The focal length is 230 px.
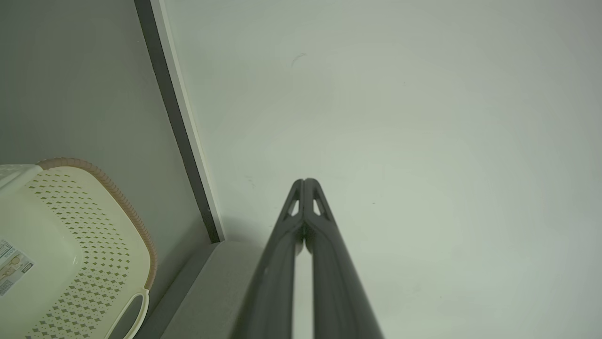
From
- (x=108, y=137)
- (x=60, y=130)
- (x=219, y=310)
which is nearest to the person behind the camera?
(x=60, y=130)

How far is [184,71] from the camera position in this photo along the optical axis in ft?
1.763

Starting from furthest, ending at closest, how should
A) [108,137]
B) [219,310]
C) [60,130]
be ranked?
[219,310] → [108,137] → [60,130]

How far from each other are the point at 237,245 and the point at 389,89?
0.572 metres

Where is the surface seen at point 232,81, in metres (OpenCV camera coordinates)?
(-0.157, -0.224, 0.517)

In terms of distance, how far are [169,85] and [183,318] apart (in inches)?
22.15

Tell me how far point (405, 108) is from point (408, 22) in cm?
15.4

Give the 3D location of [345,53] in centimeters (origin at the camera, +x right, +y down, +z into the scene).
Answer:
(8.6, -24.2, 43.5)

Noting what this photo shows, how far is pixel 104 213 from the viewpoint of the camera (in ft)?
1.151

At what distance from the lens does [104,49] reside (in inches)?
16.46

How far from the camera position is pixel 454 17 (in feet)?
1.214

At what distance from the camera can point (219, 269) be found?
62.0 cm

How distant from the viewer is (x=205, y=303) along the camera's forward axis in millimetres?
551

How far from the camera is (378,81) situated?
17.69 inches

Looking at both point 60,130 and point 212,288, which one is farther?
point 212,288

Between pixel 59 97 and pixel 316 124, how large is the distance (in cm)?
47.1

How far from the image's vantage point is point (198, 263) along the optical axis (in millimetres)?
632

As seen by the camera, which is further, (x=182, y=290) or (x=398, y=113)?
(x=182, y=290)

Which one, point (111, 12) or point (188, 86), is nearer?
point (111, 12)

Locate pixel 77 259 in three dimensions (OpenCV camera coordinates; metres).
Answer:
(-0.394, 0.141, 0.379)

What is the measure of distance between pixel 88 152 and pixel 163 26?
308 millimetres

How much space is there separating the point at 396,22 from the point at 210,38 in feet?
1.253

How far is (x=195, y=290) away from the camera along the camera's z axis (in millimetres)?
573
